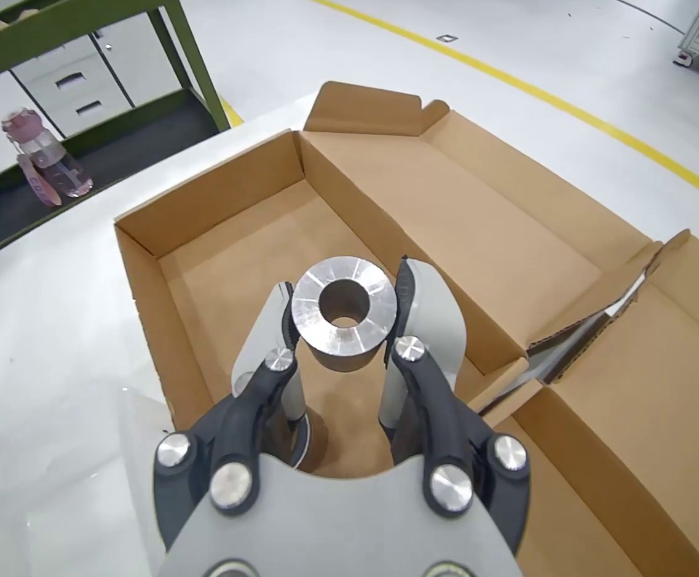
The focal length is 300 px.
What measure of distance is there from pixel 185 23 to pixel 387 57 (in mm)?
1681

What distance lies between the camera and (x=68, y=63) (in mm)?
1220

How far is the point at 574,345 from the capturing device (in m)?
0.173

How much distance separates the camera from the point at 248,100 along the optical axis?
1.624 metres

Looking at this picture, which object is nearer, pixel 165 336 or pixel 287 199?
pixel 165 336

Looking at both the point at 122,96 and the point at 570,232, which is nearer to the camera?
the point at 570,232

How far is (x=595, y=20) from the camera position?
2.041m

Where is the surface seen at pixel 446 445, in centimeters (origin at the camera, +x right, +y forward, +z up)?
(2.1, 6.4, -3.5)

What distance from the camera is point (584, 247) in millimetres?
312

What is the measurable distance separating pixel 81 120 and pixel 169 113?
938mm

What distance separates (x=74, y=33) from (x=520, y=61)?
2196 millimetres

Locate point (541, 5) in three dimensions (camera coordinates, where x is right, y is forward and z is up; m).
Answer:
(1.628, 2.217, 2.409)

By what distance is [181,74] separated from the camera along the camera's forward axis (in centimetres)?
88.9

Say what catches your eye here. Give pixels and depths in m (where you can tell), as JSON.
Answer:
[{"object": "shiny metal ring", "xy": [343, 310]}, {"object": "green shelf", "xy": [94, 15], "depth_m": 0.438}, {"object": "pink bottle", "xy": [44, 160], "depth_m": 0.638}]

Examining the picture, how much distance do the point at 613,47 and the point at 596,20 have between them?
0.558 metres

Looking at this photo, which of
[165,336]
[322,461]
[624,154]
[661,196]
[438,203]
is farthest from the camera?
[624,154]

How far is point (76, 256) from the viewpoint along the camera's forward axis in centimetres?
36.2

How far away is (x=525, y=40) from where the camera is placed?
72.49 inches
